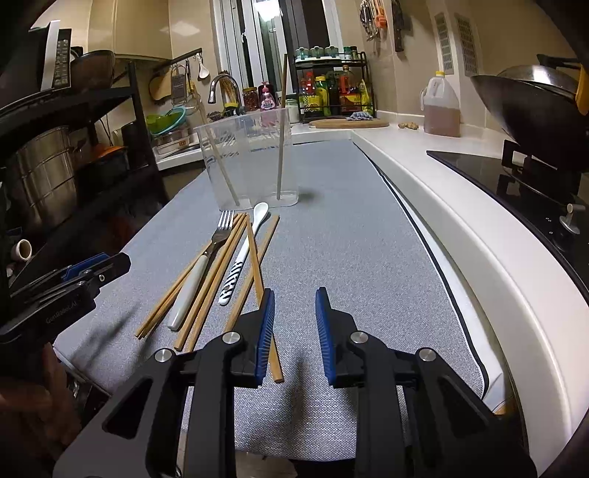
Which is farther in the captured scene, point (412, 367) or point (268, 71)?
point (268, 71)

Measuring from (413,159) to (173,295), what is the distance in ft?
1.38

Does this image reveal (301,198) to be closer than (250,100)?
Yes

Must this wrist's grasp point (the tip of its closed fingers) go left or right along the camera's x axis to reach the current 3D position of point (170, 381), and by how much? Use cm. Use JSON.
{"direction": "left", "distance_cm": 4.3}

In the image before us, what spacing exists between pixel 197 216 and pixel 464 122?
95.4cm

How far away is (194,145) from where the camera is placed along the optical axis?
1.22 m

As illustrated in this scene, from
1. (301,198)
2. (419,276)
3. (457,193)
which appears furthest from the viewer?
(301,198)

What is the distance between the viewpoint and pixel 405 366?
0.212 feet

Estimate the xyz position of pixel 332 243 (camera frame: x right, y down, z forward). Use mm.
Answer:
(44, 4, 261)

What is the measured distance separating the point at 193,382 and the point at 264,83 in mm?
1379

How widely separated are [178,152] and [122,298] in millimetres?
1139

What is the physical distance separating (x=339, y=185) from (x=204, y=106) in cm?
125.8

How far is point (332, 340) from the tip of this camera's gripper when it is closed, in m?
0.05

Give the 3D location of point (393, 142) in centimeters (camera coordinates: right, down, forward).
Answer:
(24.4, -24.1, 48.1)

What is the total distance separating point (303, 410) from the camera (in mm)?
113

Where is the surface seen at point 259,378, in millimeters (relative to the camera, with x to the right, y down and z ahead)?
(-12, 47, 66)

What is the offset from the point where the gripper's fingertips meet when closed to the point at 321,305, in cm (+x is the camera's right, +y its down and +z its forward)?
(1.2, -0.5, -2.3)

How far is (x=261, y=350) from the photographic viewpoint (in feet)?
0.25

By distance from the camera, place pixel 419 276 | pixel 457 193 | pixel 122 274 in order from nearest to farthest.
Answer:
pixel 122 274 → pixel 419 276 → pixel 457 193

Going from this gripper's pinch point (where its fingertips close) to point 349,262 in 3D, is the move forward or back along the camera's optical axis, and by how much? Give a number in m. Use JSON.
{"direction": "forward", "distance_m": 0.101}

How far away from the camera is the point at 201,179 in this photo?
61.2 centimetres

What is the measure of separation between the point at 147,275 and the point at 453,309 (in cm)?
34.8

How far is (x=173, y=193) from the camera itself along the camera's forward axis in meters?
0.91

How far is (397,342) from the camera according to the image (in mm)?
145

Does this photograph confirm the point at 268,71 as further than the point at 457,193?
Yes

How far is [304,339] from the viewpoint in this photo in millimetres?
163

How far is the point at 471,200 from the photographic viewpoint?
0.20 metres
